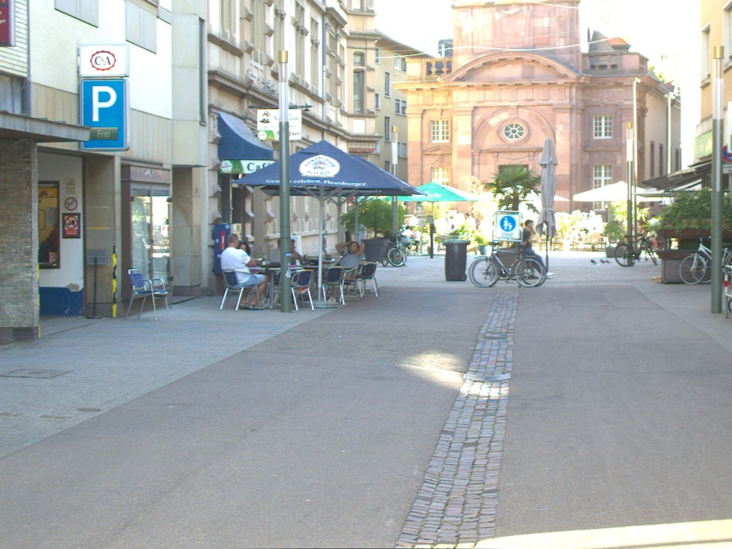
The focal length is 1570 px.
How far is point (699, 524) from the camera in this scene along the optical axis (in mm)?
8313

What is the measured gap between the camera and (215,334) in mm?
21704

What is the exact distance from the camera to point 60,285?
81.5 feet

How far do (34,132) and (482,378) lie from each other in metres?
5.64

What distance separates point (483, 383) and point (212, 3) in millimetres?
14498

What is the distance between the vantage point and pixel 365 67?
57885 mm

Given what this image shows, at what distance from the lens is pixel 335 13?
1975 inches

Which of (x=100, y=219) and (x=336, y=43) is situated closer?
(x=100, y=219)

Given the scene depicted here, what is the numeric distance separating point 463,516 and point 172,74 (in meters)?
19.9

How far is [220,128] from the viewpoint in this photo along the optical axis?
98.2 feet

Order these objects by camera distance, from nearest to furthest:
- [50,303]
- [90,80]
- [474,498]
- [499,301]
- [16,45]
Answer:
1. [474,498]
2. [16,45]
3. [50,303]
4. [90,80]
5. [499,301]

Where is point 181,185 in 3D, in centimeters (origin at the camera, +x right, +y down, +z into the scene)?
(-327, -157, 2775)

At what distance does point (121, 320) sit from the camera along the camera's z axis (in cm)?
2409

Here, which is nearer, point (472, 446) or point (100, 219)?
point (472, 446)

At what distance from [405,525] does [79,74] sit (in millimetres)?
14898

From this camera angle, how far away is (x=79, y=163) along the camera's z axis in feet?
81.2

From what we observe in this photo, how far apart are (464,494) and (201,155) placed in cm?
2014

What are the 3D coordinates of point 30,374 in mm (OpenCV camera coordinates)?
(-3314, 987, 15474)

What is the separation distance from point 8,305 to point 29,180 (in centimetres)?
162

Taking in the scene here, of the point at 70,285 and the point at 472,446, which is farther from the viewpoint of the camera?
the point at 70,285

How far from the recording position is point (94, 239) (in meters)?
24.8

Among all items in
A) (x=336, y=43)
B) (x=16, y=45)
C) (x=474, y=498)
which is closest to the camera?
(x=474, y=498)

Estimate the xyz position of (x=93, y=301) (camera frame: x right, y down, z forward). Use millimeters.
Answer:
(-4319, 419, 24827)
